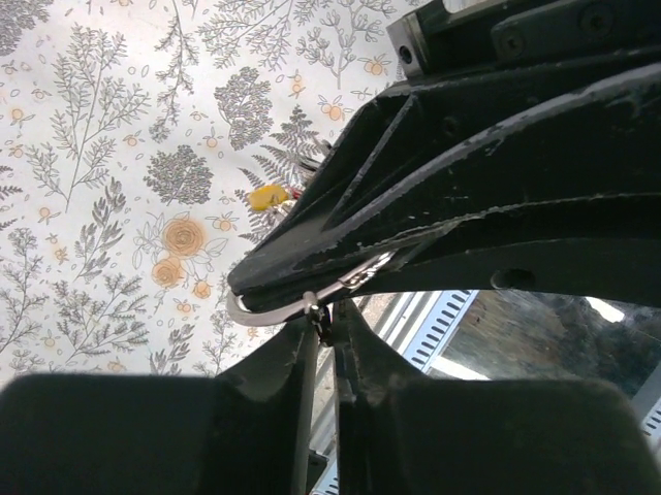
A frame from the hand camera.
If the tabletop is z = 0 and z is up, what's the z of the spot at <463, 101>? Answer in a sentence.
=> It's 309 mm up.
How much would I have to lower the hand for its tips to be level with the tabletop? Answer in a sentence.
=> The tips are 271 mm up.
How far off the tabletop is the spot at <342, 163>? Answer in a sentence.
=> It's 275 mm up.
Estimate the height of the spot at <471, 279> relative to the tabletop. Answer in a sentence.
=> Its height is 316 mm.
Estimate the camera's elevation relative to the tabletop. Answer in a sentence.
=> It's 410 mm up.
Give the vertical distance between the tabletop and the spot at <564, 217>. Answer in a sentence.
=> Its height is 332 mm.
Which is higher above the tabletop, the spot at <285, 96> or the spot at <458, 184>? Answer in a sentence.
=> The spot at <458, 184> is higher.
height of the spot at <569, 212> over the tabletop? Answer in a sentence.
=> Its height is 332 mm.
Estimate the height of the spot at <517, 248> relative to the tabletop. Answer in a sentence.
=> Its height is 327 mm.
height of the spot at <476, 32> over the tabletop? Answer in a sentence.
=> Its height is 294 mm.
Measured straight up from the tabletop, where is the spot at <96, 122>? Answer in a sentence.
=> Its height is 0 mm.
